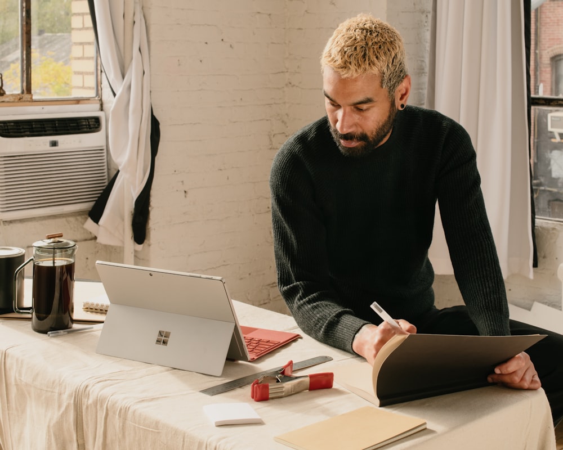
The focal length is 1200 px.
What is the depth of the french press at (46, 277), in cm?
258.6
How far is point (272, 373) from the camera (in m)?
2.38
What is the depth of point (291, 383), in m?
2.32
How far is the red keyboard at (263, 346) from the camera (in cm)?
254.6
